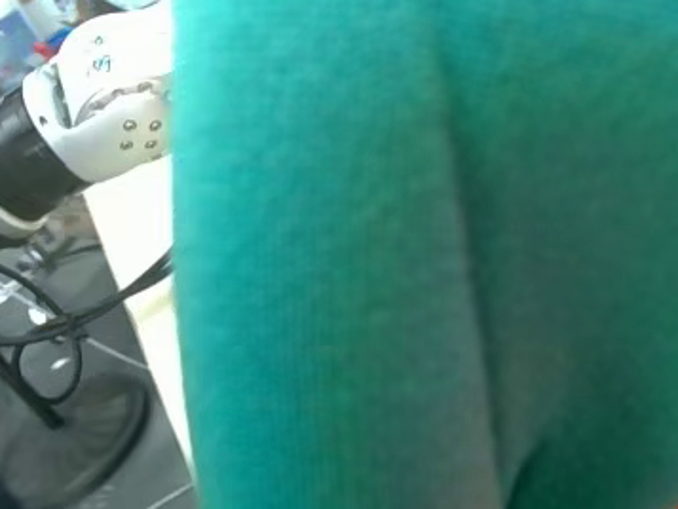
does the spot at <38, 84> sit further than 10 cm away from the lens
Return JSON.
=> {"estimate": true}
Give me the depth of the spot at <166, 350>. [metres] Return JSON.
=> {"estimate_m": 0.37}
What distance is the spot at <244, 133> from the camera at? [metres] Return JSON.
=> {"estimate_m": 0.05}
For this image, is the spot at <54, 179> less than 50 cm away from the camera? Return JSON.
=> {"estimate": true}
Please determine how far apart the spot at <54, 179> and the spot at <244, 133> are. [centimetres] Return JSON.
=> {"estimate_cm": 33}
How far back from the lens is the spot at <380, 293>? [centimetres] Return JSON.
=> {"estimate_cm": 5}
